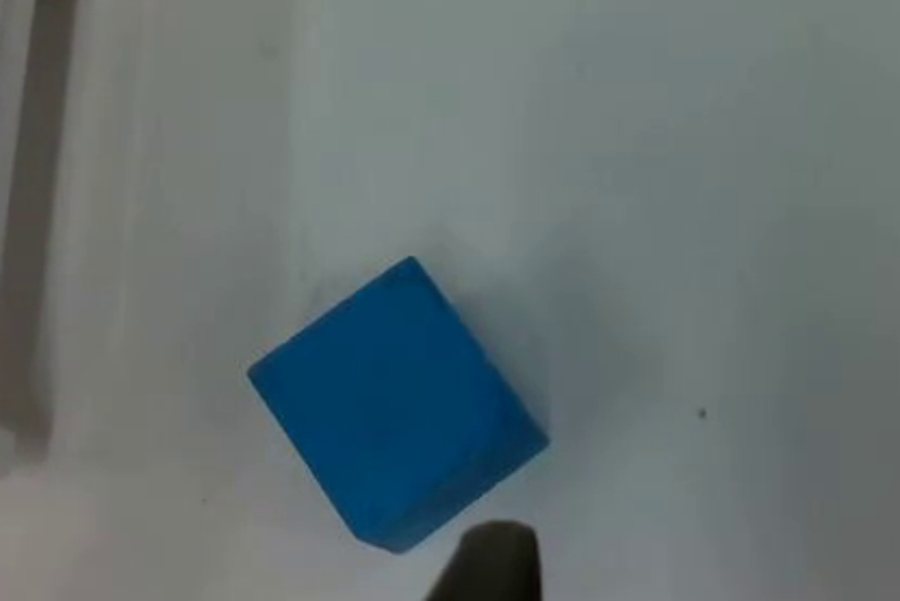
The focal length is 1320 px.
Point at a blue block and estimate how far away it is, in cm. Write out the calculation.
Location: (400, 428)
Endpoints: (310, 472), (483, 348)
Size in the image = sqrt((483 - 310)^2 + (472 - 348)^2) = 213 px
Real size: about 4.9 cm
Distance from the camera = focal length * real size / size in the image = 1320 * 4.9 / 213 = 30.4 cm
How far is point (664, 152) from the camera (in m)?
0.375
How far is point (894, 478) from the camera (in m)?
0.344
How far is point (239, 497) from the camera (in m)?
0.355
